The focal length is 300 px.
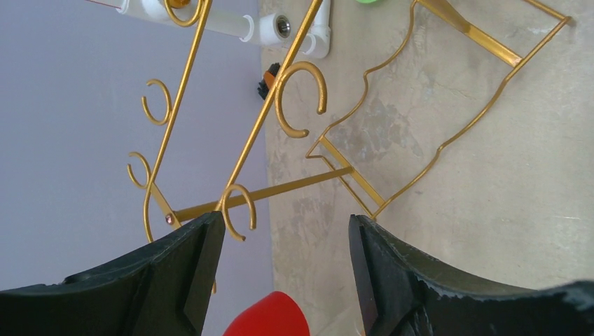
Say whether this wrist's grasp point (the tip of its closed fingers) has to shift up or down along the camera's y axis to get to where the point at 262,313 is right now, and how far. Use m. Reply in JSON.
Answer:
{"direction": "down", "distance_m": 0.146}

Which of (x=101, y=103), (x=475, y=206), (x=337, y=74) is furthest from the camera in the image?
(x=337, y=74)

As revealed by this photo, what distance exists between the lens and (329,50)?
0.516 m

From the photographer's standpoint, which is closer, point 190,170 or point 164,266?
point 164,266

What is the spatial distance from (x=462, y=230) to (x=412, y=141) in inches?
5.50

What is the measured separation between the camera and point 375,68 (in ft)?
1.513

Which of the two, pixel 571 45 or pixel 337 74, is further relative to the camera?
pixel 337 74

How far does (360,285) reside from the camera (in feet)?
0.396

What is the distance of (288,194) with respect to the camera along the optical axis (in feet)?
2.037

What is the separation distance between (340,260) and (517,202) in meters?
0.295

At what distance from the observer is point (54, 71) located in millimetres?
393

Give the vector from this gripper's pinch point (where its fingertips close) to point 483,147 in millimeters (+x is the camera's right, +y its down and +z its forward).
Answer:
(238, -54, 229)

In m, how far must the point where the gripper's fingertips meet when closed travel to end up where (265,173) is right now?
0.514

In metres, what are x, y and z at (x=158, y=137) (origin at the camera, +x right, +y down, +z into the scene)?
(-0.235, -0.055, 0.493)

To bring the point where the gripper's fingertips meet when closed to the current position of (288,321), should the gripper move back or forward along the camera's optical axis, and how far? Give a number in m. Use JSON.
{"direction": "forward", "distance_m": 0.203}

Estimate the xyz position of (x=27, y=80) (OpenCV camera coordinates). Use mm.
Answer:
(-344, -113, 374)

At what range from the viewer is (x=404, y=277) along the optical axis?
0.247 ft

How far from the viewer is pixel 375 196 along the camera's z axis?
1.580ft

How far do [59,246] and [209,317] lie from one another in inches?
11.64

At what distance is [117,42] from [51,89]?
11.4 cm

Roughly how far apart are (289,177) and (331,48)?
0.256 meters

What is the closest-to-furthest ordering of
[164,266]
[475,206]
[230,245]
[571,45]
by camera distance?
1. [164,266]
2. [571,45]
3. [475,206]
4. [230,245]

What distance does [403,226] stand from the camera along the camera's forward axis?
45.9 cm

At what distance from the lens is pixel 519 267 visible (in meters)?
0.365

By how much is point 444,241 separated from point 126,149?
1.606ft

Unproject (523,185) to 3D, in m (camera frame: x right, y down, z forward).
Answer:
(0.263, 0.017, 0.353)
